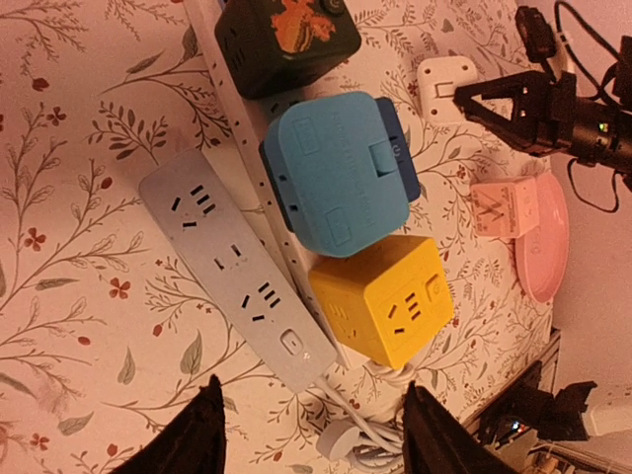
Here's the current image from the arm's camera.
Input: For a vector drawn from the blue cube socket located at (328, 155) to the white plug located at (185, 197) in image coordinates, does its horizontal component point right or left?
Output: left
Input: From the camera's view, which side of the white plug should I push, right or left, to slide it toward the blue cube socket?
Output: left
